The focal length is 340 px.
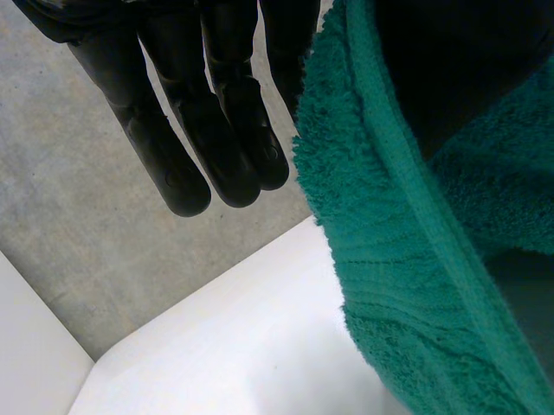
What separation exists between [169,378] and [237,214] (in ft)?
1.096

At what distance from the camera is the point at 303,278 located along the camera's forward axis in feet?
1.633

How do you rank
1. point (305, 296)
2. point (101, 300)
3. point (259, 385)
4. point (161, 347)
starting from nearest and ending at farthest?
point (259, 385) < point (305, 296) < point (161, 347) < point (101, 300)

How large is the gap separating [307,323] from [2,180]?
0.584 metres

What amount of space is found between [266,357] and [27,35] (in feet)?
2.129

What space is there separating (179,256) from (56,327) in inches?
9.72

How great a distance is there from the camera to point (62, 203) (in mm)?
616

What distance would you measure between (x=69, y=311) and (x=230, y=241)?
0.330 metres

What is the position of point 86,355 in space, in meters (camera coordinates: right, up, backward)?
(-0.358, -0.273, -0.631)

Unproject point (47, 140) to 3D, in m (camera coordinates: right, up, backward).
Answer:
(-0.410, 0.124, -0.598)

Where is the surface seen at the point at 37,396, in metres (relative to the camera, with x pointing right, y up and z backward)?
(-0.345, -0.268, -0.485)

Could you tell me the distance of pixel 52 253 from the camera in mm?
623

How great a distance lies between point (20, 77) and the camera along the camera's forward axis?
1.896 feet

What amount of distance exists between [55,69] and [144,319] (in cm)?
48.6

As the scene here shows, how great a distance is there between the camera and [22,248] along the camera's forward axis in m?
0.611

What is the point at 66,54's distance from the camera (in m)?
0.590

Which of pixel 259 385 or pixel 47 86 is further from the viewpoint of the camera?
pixel 47 86

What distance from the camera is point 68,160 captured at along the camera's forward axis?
2.001ft

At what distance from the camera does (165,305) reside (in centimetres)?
67.7

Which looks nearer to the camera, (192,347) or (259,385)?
(259,385)

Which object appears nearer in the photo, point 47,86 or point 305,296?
point 305,296

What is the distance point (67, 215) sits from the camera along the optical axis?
0.620 meters

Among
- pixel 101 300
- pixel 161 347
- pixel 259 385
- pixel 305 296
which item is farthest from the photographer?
pixel 101 300
